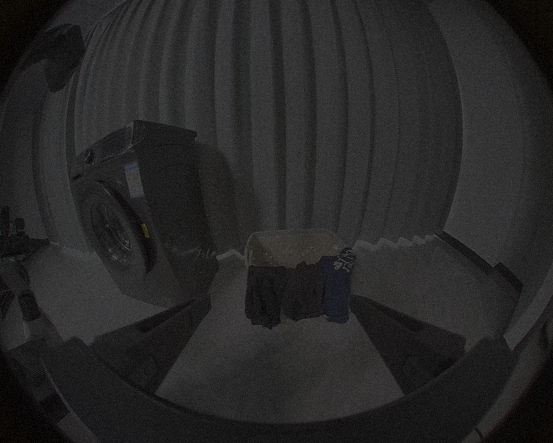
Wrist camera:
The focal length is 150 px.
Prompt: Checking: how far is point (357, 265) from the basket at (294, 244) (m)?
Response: Approximately 0.553 m

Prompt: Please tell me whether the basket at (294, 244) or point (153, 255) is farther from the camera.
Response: The basket at (294, 244)

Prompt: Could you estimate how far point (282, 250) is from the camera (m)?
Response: Approximately 0.720 m

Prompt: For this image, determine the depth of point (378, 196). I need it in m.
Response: Approximately 0.971 m

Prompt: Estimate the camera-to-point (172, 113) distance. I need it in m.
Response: Approximately 0.676 m

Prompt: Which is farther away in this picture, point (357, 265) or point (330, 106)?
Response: Point (357, 265)

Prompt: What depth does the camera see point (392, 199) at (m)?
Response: Approximately 1.002 m

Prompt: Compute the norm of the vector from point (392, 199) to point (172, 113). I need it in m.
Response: Approximately 1.657 m

